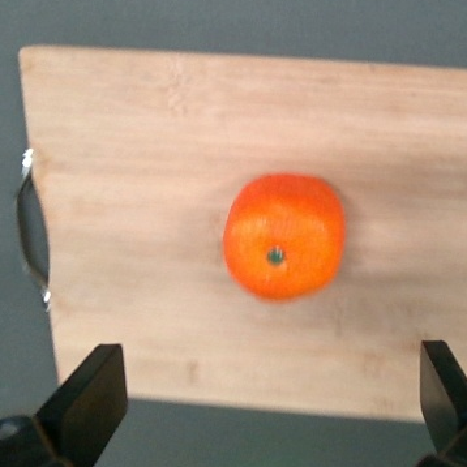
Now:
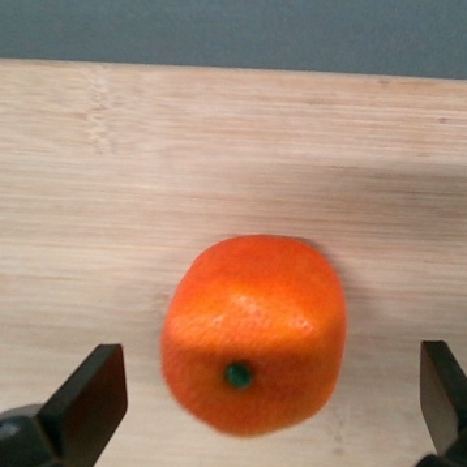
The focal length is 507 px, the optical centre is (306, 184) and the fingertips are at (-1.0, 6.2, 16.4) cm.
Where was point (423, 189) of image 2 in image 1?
[399, 143]
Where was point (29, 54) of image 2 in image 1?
[124, 45]
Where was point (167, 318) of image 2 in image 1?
[227, 226]
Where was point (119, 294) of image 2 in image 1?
[185, 217]
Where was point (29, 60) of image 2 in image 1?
[127, 50]
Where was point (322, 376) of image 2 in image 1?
[329, 261]
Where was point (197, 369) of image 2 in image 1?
[248, 253]
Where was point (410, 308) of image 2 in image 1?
[390, 228]
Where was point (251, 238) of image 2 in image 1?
[279, 175]
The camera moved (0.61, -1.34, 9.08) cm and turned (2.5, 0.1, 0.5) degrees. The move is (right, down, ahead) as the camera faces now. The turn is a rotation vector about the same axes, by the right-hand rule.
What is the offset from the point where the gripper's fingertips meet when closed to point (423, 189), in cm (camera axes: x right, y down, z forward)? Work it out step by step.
In image 1: (399, 143)
Lens distortion: small
With the camera's turn undone = (399, 143) rotated by (-2.5, -0.1, -0.5) degrees = (398, 164)
Disparity in x = 398 - 423 = -25 px
Pixels from centre = 398 - 306 = 92 px
Depth = (focal length * move right - pixels from centre * move ahead) / disparity = (507 * 0.61 - 92 * 9.08) / (-25) = (309.27 - 835.36) / (-25) = -526.09 / (-25) = 21.0 cm
Right of the camera = (x - centre x) * depth / focal length = (423 - 306) * 21.0 / 507 = 4.8 cm
Down from the camera = (y - centre y) * depth / focal length = (189 - 184) * 21.0 / 507 = 0.2 cm
Offset = (right, down, depth) - fingertips = (4.8, 0.2, 21.0) - (-1.0, 6.2, 16.4) = (5.8, -6.0, 4.6) cm
Would the fingertips close on that exact spot? no
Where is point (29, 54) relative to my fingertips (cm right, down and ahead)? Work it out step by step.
In image 1: (124, 45)
Lens distortion: small
With the camera's turn undone = (124, 45) rotated by (-2.5, -0.1, -0.5) degrees = (124, 70)
Disparity in x = 124 - 29 = 95 px
Pixels from centre = 124 - 306 = -182 px
Depth = (focal length * move right - pixels from centre * move ahead) / disparity = (507 * 0.61 - (-182) * 9.08) / 95 = (309.27 - (-1652.56)) / 95 = 1961.83 / 95 = 20.7 cm
Right of the camera = (x - centre x) * depth / focal length = (29 - 306) * 20.7 / 507 = -11.3 cm
Down from the camera = (y - centre y) * depth / focal length = (54 - 184) * 20.7 / 507 = -5.3 cm
Offset = (right, down, depth) - fingertips = (-11.3, -5.3, 20.7) - (-1.0, 6.2, 16.4) = (-10.3, -11.5, 4.3) cm
Would the fingertips close on that exact spot? no
